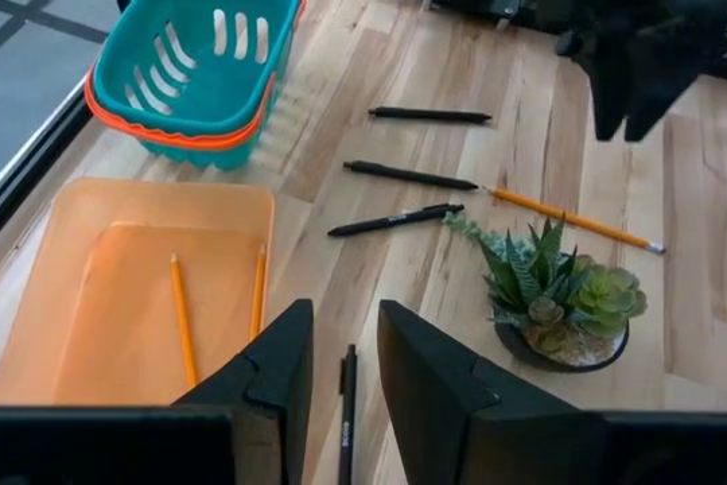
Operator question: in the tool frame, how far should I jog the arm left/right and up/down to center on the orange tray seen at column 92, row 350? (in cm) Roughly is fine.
To center the orange tray seen at column 92, row 350 on the tool axis, the gripper moves 20 cm left and 16 cm down.
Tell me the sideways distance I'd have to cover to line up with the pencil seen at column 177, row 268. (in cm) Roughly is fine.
14 cm left to line up with the pencil seen at column 177, row 268.
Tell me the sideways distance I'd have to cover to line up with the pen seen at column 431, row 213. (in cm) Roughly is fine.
11 cm right to line up with the pen seen at column 431, row 213.
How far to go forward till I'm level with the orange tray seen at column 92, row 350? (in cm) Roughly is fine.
22 cm from the fingertips.
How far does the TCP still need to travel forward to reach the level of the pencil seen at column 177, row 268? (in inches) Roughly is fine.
The pencil seen at column 177, row 268 is 11 in ahead.
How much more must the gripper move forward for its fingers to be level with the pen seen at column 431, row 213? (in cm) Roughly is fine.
The pen seen at column 431, row 213 is 33 cm ahead.
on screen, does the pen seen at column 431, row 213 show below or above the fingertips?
In the image, the pen seen at column 431, row 213 is above the fingertips.
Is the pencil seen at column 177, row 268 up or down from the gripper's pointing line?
For pointing at the pencil seen at column 177, row 268, the required vertical shift in the gripper's frame is down.
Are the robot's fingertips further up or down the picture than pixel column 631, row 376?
In the picture, the robot's fingertips appear further up.
